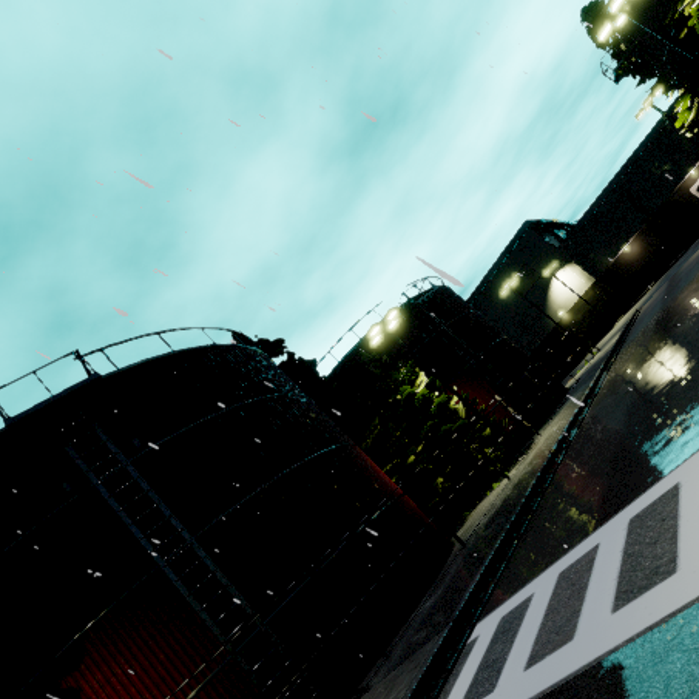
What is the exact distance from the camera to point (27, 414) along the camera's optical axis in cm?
1398

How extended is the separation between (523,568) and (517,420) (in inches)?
897

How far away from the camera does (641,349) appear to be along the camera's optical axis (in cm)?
1848

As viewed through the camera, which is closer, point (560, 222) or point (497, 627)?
point (497, 627)

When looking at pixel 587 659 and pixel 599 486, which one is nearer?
pixel 587 659

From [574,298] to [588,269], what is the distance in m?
3.73

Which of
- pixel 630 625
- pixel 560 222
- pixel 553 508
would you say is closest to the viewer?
pixel 630 625

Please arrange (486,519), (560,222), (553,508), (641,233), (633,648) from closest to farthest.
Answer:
(633,648), (553,508), (486,519), (641,233), (560,222)

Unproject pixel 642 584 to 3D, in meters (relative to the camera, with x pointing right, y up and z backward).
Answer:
(2.90, -2.31, -4.47)

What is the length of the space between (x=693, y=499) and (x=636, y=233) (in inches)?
2261

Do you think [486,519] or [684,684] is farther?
[486,519]

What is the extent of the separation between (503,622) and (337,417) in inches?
820

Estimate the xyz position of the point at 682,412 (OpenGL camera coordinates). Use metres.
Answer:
(5.57, -1.06, -7.55)

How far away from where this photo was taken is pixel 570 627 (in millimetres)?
5120

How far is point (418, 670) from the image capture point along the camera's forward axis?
8.04m

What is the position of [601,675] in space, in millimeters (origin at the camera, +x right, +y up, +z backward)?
(2171, -2795, -3917)

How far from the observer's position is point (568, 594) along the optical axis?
585 cm

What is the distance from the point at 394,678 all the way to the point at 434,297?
26.1 m

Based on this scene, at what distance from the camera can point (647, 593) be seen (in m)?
4.26

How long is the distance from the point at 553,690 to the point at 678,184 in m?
58.1

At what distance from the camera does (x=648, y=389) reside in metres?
11.3

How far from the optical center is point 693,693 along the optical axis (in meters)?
2.87

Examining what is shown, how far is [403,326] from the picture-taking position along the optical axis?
32.9 m
